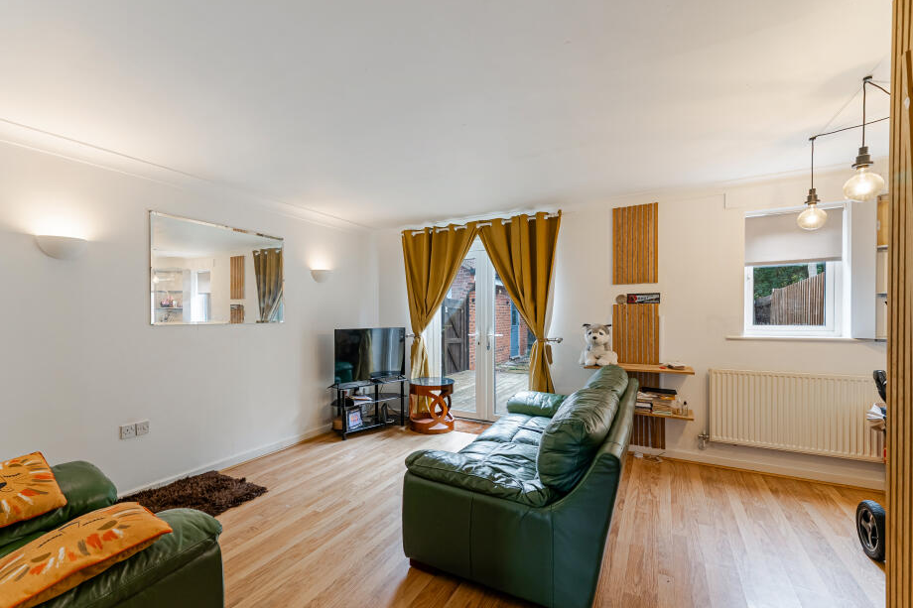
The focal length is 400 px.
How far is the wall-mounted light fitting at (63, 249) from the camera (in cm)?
239.0
